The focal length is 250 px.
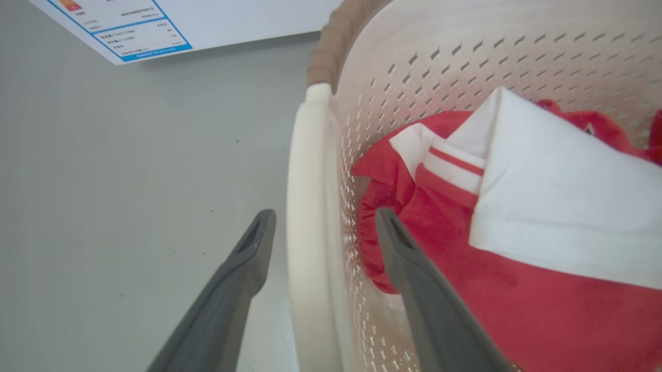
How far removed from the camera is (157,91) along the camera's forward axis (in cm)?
25.5

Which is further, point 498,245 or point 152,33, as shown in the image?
point 152,33

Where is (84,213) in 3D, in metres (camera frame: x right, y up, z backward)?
(-0.245, -0.035, -0.242)

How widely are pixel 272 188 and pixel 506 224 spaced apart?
0.176m

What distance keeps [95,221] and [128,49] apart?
167mm

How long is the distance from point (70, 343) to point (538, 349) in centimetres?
37.6

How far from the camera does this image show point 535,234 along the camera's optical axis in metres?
0.119

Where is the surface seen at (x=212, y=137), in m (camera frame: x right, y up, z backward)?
(-0.113, 0.040, -0.243)

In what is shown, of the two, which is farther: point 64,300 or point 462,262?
point 64,300

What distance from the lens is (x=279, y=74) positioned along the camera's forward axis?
0.247m

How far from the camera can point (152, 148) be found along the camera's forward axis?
0.246 m

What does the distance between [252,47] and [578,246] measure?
11.49 inches

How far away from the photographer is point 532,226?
0.119 metres

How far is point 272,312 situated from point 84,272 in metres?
0.193

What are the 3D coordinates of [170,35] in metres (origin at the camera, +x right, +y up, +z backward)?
(-0.133, 0.120, -0.204)

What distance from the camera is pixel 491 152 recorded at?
0.126 meters

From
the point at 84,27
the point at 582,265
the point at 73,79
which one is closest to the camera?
the point at 582,265

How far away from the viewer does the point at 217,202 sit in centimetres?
23.3

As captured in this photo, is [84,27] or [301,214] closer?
[301,214]

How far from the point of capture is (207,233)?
0.753 ft

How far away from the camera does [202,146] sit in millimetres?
242

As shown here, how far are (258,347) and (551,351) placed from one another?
203mm

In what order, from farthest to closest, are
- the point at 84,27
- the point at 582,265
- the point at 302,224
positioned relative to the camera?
the point at 84,27 > the point at 582,265 > the point at 302,224
